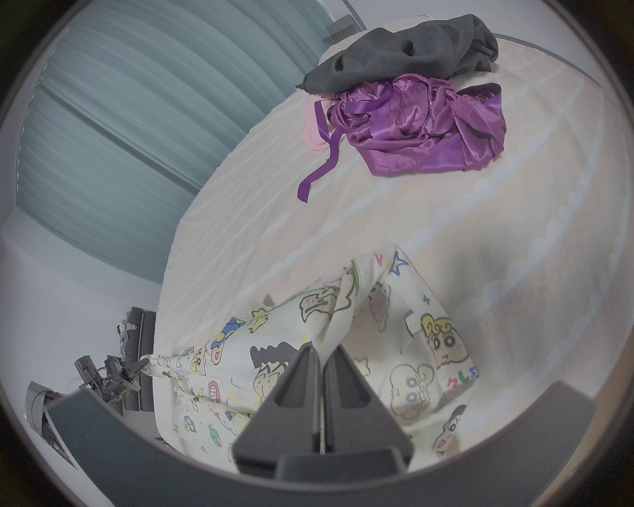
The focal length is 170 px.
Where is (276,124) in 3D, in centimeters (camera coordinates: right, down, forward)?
(-15.5, -51.2, 57.3)

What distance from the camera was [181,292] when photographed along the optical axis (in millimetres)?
474

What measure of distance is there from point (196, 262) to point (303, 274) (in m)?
0.449

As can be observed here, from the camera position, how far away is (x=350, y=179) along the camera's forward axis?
218 mm

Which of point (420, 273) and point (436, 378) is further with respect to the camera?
point (420, 273)

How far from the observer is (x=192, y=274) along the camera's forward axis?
0.462 metres

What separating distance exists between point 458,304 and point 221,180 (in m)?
0.919

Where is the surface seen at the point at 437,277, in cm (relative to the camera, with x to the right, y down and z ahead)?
(10.0, 1.9, 12.3)

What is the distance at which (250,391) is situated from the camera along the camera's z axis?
16.6 centimetres

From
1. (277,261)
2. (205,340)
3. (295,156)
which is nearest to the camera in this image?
(277,261)

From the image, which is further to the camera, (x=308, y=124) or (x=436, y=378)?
(x=308, y=124)

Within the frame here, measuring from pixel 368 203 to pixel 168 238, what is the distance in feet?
6.710

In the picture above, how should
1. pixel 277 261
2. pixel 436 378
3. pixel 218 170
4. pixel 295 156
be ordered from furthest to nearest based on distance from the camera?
pixel 218 170
pixel 295 156
pixel 277 261
pixel 436 378

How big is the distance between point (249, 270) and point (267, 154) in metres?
0.380

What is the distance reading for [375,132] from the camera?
0.603ft

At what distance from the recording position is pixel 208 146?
105.0 cm

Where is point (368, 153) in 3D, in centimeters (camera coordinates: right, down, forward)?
(7.0, -13.4, 20.4)

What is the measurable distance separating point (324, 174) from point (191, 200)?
1.582 m

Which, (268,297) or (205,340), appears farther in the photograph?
(205,340)

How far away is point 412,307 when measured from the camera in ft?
0.366

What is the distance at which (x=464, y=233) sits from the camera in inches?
4.71

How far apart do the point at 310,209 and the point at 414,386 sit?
230 mm

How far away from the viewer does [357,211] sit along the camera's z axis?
193 mm
